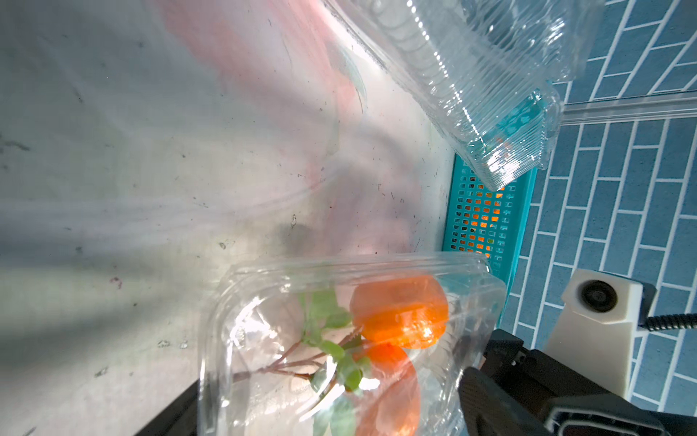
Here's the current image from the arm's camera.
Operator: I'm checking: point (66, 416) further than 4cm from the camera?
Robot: Yep.
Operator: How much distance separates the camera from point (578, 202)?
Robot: Roughly 57cm from the viewpoint.
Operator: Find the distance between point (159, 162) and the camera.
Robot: Looks like 10cm.
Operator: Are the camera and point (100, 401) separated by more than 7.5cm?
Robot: Yep.
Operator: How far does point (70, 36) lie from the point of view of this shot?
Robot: 8cm or so.
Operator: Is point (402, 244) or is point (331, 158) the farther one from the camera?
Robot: That's point (402, 244).
